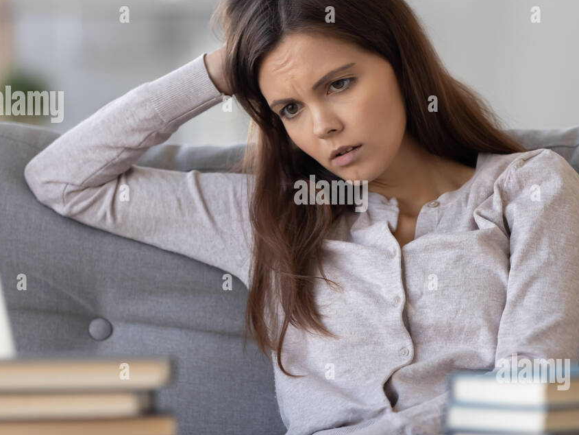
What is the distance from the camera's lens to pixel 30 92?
379cm

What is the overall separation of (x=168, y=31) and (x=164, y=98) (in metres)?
2.33

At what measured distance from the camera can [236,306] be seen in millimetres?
1579

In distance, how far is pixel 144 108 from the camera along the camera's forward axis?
1.58 meters

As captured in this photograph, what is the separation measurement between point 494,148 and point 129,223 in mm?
625

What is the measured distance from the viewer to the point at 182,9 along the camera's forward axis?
3.73 metres

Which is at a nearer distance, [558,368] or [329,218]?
[558,368]

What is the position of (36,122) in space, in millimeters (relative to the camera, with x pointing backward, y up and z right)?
(-3721, 372, -991)

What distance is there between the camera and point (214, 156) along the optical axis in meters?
1.72

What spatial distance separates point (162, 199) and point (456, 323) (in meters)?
0.53

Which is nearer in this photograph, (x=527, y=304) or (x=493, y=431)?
(x=493, y=431)

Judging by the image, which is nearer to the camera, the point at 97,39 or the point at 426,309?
the point at 426,309

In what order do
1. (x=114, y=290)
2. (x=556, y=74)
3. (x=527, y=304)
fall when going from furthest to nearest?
(x=556, y=74)
(x=114, y=290)
(x=527, y=304)

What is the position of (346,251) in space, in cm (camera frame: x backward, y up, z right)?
(-148, -5, 9)

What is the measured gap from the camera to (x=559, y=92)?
3720 millimetres

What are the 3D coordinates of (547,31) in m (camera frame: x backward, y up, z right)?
(-3.72, 0.75, 1.03)

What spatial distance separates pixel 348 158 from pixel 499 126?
0.37 meters

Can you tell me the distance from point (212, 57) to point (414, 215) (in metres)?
0.43

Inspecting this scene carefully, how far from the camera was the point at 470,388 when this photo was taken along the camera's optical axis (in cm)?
69

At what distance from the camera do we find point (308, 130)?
1416 mm

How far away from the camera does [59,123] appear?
3.89 m

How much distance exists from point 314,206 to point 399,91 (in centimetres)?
23

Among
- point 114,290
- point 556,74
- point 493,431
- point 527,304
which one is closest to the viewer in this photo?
point 493,431
